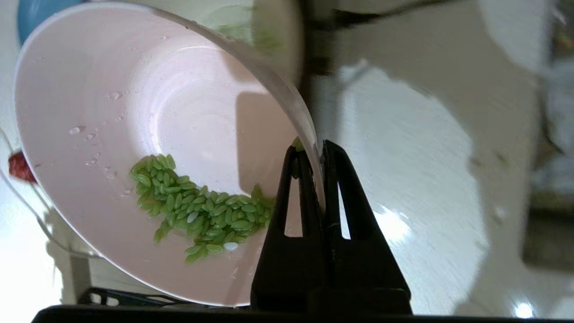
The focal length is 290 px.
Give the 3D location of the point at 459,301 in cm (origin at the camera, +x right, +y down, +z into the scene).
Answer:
(22.8, 18.6, 38.5)

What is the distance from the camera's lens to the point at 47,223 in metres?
0.60

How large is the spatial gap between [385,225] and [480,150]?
15.2 cm

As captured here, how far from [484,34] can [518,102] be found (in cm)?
9.0

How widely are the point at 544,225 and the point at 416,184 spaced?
148 mm

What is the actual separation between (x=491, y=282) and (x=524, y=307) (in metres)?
0.04

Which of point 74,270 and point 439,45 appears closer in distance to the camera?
point 439,45

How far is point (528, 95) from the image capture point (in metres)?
0.34

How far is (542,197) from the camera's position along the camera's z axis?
341mm

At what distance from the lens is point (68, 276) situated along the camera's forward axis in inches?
23.05

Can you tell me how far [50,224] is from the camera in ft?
1.95

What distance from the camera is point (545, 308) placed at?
35.3cm

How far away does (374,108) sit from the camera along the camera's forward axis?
39.6cm

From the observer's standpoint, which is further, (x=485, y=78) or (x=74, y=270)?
(x=74, y=270)

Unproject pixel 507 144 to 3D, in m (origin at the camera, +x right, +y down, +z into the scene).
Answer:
(0.261, -0.020, 0.344)

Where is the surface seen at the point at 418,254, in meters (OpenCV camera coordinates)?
(0.178, 0.126, 0.397)

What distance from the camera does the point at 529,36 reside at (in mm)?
332

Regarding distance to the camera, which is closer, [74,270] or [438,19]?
[438,19]

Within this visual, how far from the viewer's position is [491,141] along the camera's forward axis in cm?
34.9

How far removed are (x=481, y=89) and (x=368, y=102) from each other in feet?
0.43

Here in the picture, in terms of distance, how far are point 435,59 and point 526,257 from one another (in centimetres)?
26.8
